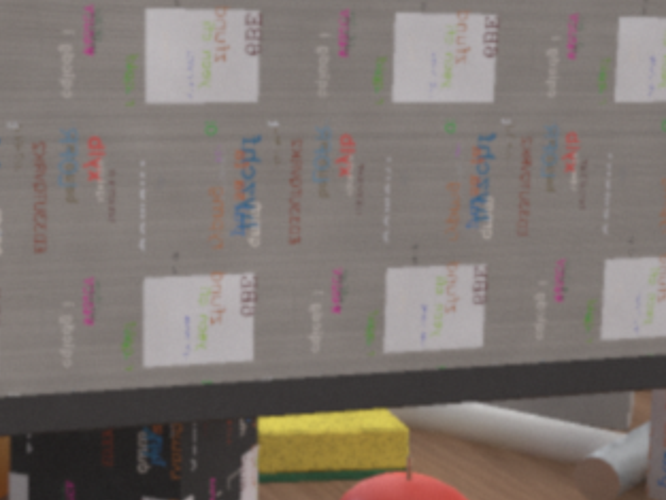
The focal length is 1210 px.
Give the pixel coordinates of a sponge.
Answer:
[330,447]

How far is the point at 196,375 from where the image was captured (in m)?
0.35

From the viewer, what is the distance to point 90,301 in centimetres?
32.9

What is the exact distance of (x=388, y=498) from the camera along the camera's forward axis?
52.8cm

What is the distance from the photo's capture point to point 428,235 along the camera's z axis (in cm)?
36.9
